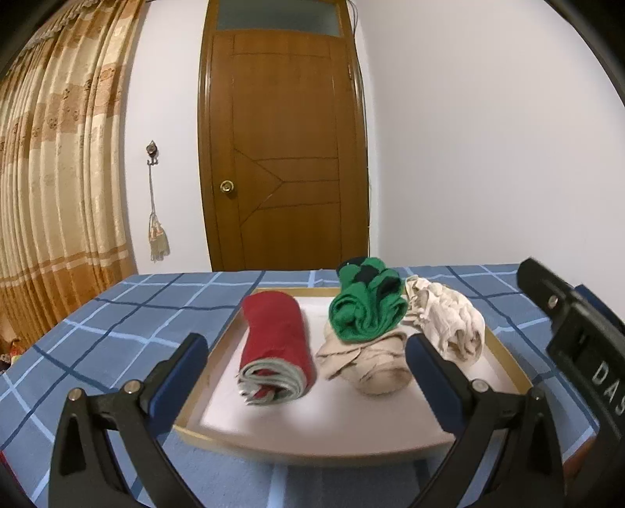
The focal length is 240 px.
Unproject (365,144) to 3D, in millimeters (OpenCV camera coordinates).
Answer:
(334, -687, 1187)

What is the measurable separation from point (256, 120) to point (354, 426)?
1.225 metres

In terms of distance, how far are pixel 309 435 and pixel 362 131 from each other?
4.502ft

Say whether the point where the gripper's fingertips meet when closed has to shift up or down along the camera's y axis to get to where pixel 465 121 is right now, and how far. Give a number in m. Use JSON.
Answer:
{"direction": "up", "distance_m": 0.565}

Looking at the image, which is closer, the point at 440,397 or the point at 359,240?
the point at 440,397

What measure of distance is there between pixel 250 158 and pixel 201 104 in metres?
0.393

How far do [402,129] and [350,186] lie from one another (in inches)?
16.93

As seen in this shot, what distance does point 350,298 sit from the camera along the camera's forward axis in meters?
0.185

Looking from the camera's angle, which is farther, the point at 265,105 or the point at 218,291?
the point at 265,105

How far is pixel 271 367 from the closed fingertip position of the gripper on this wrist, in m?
0.073

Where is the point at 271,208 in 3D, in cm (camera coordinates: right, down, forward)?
(-17.2, -29.4, 116.2)

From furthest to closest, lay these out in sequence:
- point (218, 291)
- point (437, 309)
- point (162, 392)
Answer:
1. point (218, 291)
2. point (437, 309)
3. point (162, 392)

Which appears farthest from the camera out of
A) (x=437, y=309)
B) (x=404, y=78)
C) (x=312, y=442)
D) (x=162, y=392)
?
(x=404, y=78)

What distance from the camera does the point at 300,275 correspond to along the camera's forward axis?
1.567 ft

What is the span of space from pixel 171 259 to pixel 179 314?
901mm

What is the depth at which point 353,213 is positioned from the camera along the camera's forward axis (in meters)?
1.291

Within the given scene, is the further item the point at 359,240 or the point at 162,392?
the point at 359,240

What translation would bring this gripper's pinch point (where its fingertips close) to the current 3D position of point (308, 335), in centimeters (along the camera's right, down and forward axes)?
(0.3, 4.8, 15.6)

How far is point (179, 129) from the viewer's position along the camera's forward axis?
89.9 cm

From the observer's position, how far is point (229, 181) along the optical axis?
1059 millimetres

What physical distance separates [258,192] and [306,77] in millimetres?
695

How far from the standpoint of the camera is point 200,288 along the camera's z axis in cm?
43.2

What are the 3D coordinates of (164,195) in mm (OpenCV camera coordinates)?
(-690, -351, 979)

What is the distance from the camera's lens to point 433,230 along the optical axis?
929mm

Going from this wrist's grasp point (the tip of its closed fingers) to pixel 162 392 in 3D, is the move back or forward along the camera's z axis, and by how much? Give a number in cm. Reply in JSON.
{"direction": "back", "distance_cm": 6.9}

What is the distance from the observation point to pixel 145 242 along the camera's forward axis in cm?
101.5

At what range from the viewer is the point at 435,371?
7.4cm
